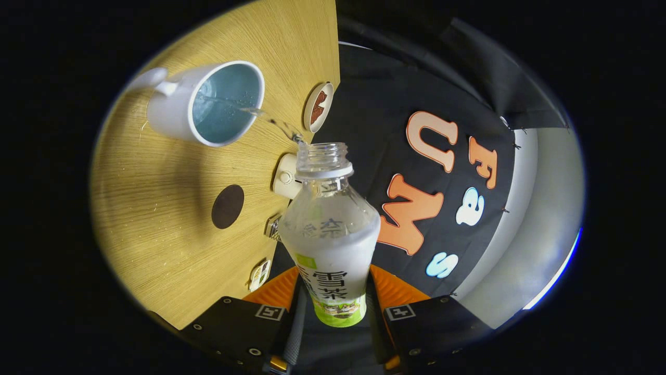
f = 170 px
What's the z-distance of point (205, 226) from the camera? 0.272m.
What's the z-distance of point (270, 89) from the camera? 0.294m.
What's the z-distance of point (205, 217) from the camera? 0.266m.
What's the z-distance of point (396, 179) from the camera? 0.719m.
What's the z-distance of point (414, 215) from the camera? 0.723m.
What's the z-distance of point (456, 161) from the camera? 0.741m.
